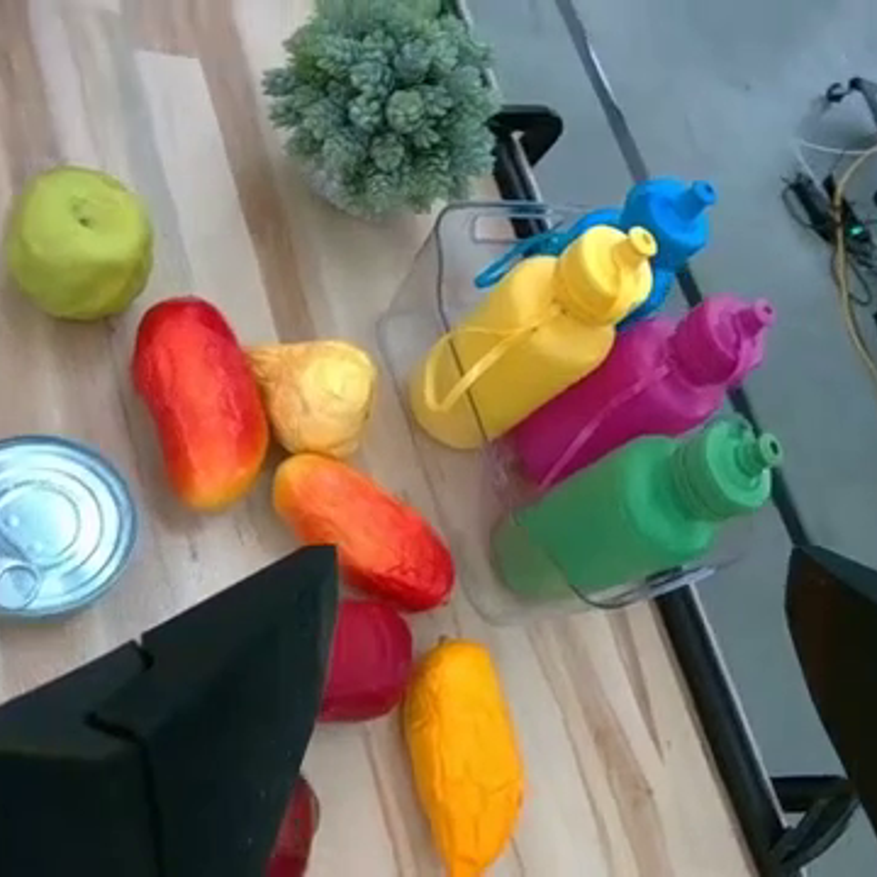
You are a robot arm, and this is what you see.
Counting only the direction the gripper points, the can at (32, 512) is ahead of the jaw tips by 227 mm.
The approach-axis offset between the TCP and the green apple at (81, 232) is 303 mm.
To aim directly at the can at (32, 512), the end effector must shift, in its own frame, down.
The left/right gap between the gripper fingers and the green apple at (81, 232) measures 211 mm left.
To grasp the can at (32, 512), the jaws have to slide left.
